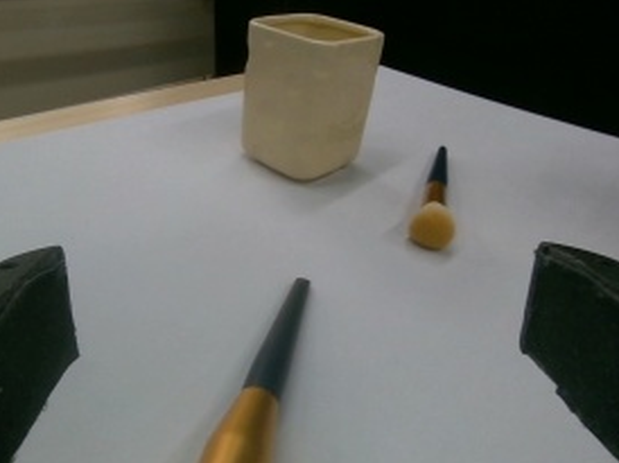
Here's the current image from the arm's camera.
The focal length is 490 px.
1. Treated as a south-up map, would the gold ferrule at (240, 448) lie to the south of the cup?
no
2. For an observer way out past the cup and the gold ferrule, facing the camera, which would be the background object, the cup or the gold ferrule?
the gold ferrule
